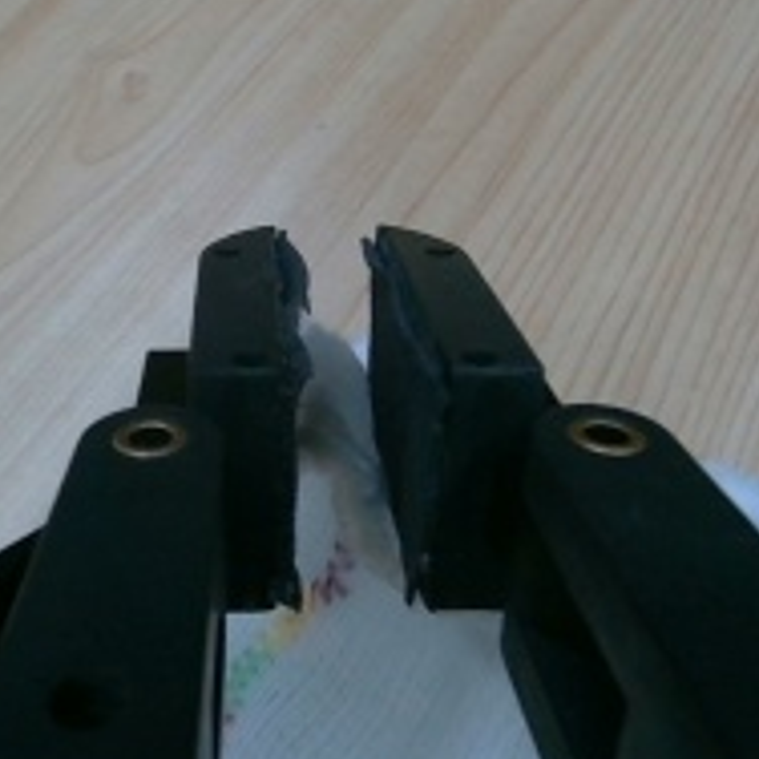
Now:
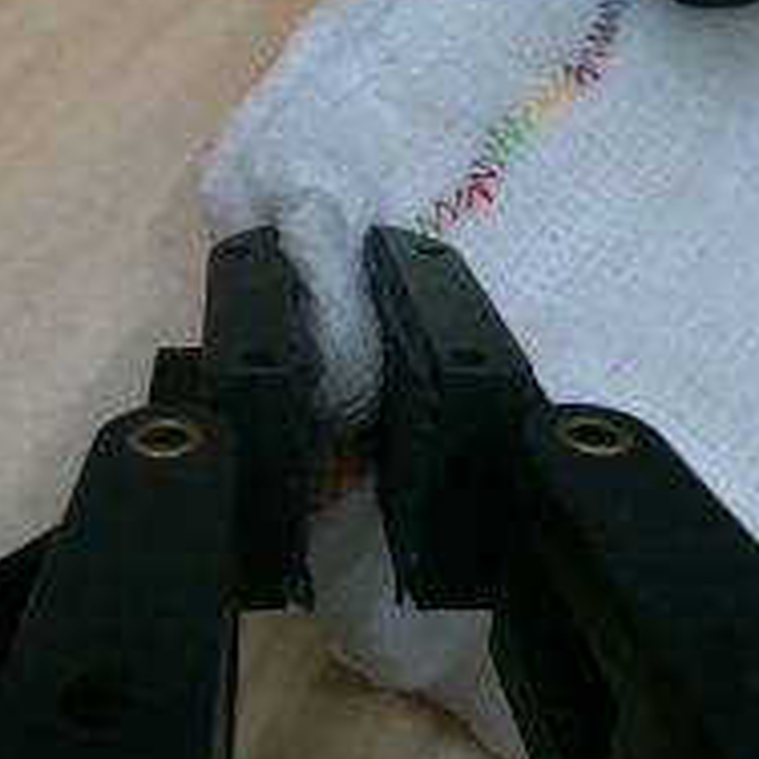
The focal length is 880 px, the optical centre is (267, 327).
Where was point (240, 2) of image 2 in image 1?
[35, 495]
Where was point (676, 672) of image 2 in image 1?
on the gripper
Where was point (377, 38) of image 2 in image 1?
hidden
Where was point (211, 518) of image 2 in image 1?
on the gripper
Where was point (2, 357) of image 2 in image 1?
out of view
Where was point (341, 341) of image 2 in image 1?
moved
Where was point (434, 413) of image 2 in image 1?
on the gripper
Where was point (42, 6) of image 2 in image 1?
out of view
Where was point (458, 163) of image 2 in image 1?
hidden
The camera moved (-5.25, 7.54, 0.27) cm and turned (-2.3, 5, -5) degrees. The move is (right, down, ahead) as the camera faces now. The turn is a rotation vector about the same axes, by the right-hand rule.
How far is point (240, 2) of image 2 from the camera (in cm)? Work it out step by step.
Same point in image 1: (35, 495)
Lens distortion: small
With the camera's turn undone = (35, 495) rotated by (2.3, -5, 5) degrees = (-60, 438)
Disparity in y = 438 - 2 = 436 px
Pixels from centre = 438 - 327 = 111 px
Depth = (focal length * move down - pixels from centre * move ahead) / disparity = (880 * 7.54 - 111 * 0.27) / 436 = (6635.2 - 29.97) / 436 = 6605.23 / 436 = 15.1 cm
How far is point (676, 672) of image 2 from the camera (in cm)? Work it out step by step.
Same point in image 1: it moves with the camera, so can't triangulate
Estimated depth ≈ 5.1 cm
